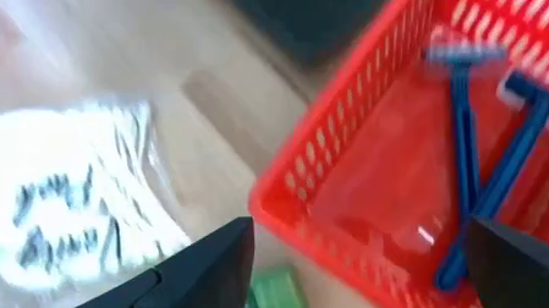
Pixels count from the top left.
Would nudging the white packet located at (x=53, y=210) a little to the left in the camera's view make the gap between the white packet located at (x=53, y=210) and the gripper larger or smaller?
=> larger
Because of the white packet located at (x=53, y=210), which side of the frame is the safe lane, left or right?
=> right
